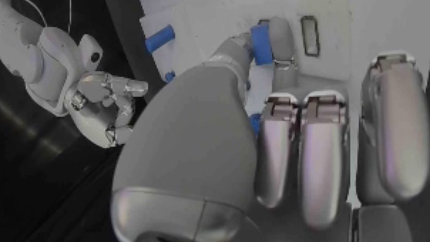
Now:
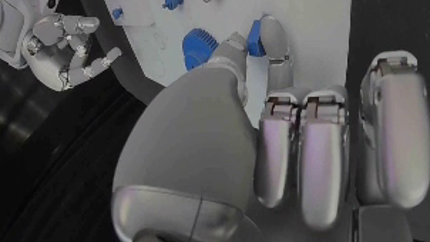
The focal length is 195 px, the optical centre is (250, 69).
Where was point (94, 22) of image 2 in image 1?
[143, 86]
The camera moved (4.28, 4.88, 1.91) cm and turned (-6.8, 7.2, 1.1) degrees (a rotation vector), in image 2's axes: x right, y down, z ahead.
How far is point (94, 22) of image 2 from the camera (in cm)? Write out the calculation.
In image 1: (143, 86)
Lens distortion: too large to triangulate
Estimated depth ≈ 23.9 cm
